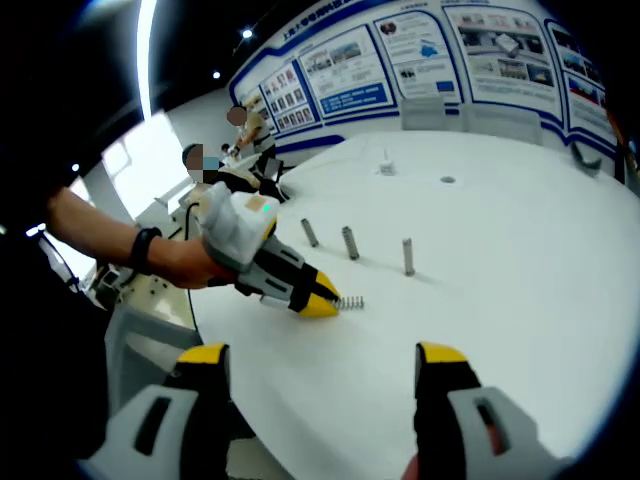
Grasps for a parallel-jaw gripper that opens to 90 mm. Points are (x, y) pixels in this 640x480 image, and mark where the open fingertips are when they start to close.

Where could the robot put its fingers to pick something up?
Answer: [[339, 247], [361, 241]]

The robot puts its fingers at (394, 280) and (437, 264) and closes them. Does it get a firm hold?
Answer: No

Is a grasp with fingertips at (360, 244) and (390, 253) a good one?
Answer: No

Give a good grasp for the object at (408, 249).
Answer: [[390, 255], [426, 263]]

